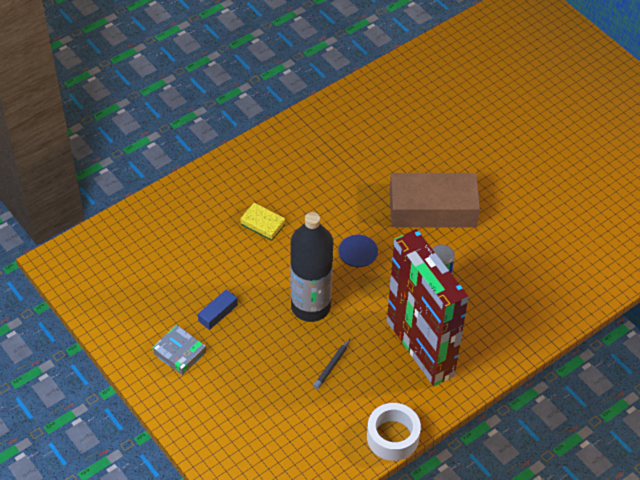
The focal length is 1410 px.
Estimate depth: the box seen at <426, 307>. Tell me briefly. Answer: The box seen at <426, 307> sits about 2.82m away.
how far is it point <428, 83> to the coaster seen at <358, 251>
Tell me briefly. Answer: Straight line: 0.55m.
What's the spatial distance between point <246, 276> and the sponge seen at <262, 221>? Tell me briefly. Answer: Straight line: 0.14m.
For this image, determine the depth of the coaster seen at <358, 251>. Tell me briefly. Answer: I'd estimate 3.17m.
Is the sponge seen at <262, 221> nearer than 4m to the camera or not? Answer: yes
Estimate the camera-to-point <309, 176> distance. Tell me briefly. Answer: Its depth is about 3.30m.
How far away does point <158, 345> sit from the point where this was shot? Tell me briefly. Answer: Its depth is about 2.98m.
